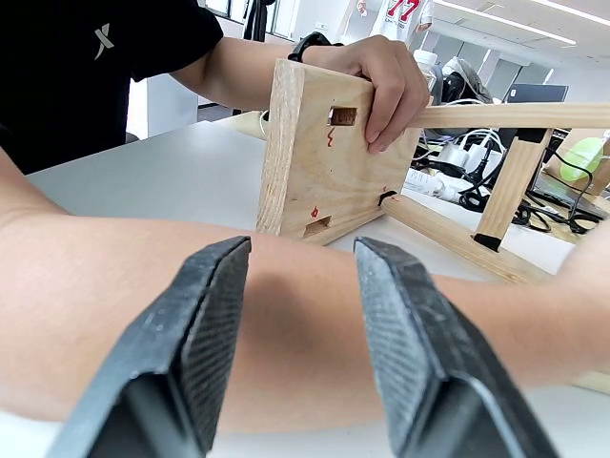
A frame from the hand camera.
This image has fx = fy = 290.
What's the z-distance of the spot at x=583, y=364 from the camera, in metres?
Close to 0.149 m.
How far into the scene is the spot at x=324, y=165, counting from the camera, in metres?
Estimated at 0.220 m.
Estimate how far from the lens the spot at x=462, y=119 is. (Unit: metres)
0.255 m from the camera.
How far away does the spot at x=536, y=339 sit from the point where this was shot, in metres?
Somewhere near 0.138 m.
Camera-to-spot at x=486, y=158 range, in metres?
0.564 m, roughly.
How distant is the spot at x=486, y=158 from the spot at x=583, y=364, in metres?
The distance is about 0.514 m.
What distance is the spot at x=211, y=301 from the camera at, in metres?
The spot at x=211, y=301 sits about 0.063 m away.
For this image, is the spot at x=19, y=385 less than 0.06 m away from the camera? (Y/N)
N
